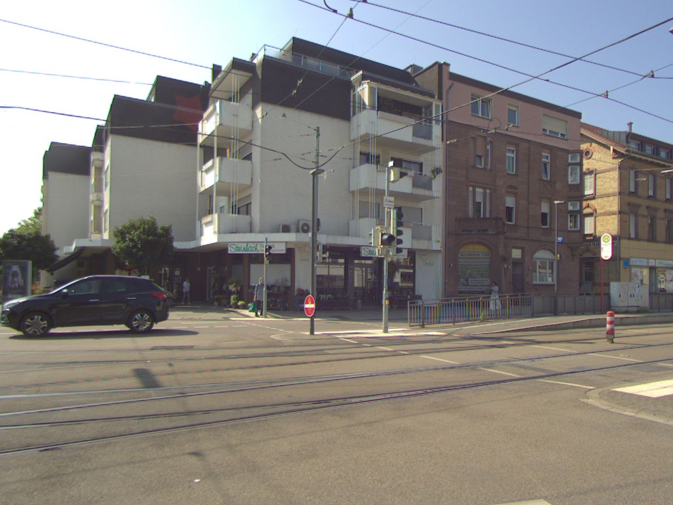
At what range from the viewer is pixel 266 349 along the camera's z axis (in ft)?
33.9

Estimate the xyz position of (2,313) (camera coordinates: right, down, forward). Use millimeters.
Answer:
(-14361, 2523, 20701)

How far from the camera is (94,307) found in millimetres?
13669

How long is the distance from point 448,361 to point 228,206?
21.3 meters

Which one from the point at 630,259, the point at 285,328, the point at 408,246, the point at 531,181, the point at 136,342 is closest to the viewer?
the point at 136,342

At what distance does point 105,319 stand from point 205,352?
5.50 meters

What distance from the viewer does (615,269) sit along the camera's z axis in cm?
3990

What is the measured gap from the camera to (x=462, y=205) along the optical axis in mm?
30950

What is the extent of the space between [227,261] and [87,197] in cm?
2101

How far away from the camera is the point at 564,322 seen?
55.1 ft

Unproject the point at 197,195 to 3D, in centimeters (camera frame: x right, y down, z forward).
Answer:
(-932, -368, 3237)

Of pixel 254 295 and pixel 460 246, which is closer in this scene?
pixel 254 295

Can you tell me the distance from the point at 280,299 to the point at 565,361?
56.6 ft

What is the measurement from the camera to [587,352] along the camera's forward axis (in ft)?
33.8

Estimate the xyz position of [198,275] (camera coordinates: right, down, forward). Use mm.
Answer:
(-9306, 1469, 32180)

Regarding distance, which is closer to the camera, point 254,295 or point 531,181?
point 254,295

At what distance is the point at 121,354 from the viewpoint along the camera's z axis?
31.2 feet

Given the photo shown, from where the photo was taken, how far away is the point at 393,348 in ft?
34.8

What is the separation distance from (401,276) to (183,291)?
16871 millimetres

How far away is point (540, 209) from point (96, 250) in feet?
108

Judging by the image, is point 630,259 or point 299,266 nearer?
point 299,266

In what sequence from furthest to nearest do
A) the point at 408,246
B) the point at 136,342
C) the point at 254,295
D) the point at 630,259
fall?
the point at 630,259 > the point at 408,246 > the point at 254,295 > the point at 136,342

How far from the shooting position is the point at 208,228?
24812mm
